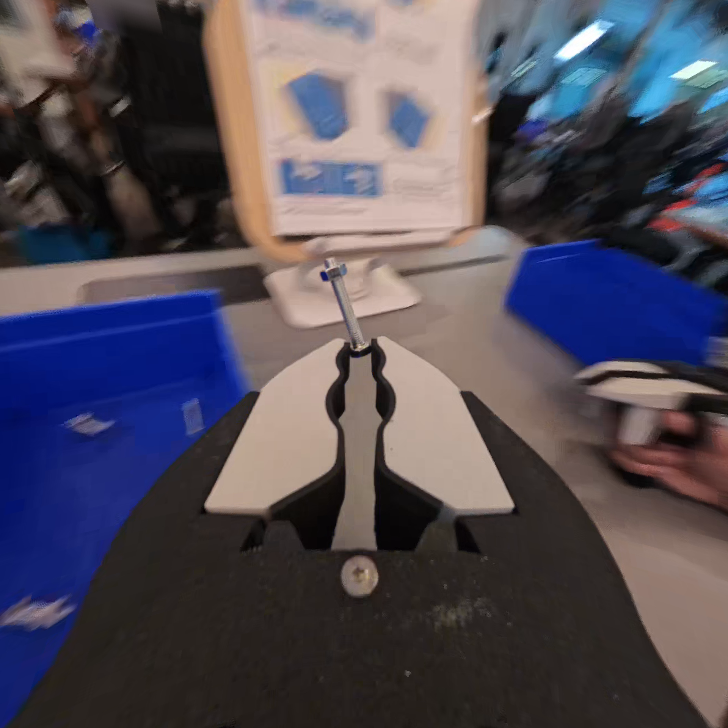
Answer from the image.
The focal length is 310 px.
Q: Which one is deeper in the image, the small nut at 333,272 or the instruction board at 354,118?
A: instruction board
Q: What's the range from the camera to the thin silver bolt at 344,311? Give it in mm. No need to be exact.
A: 131
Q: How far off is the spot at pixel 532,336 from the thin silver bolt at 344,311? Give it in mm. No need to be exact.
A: 479
